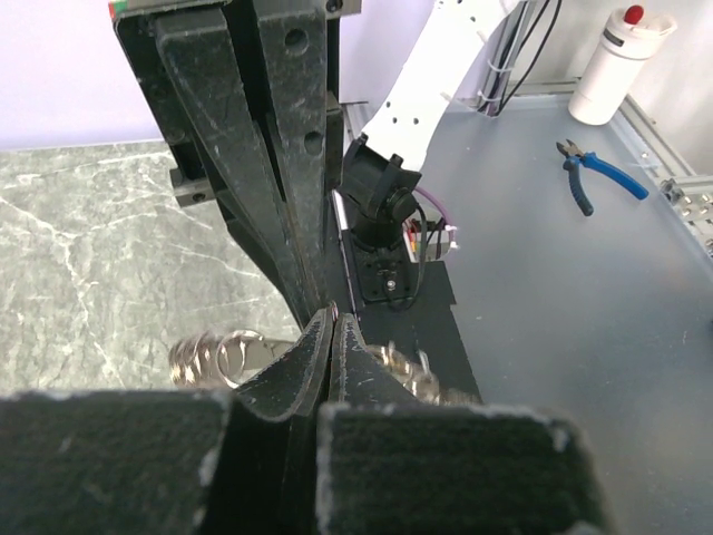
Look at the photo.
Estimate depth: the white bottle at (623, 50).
Estimated at 0.641m.
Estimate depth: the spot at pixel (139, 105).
Estimated at 0.679m.
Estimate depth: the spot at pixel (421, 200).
Estimated at 0.631m.
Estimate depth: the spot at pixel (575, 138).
Estimated at 0.728m.
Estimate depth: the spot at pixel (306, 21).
Estimated at 0.128m.
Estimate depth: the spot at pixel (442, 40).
Estimated at 0.412m.
